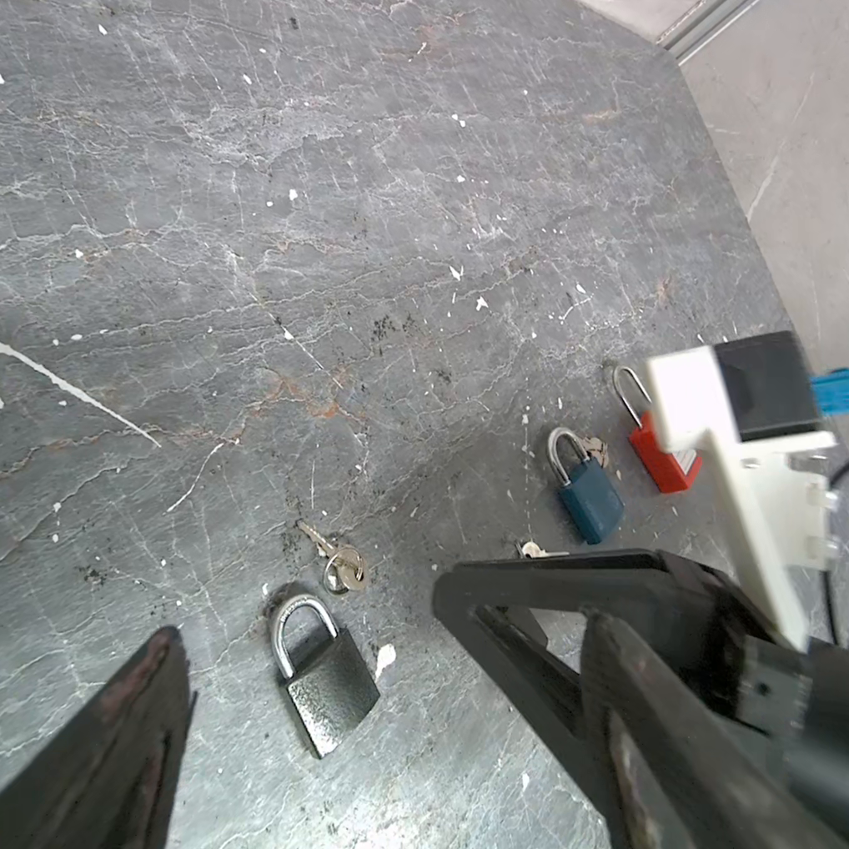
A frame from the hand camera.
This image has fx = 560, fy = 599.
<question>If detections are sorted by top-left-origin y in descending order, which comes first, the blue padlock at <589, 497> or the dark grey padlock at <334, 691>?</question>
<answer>The dark grey padlock.</answer>
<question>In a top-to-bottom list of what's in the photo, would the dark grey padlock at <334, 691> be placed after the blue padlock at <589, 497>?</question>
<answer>Yes.</answer>
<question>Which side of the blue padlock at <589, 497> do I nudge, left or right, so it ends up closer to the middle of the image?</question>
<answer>Right.</answer>
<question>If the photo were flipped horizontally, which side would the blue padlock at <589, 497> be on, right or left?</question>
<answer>Left.</answer>
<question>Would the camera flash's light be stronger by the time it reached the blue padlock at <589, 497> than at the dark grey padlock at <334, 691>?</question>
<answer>No.</answer>
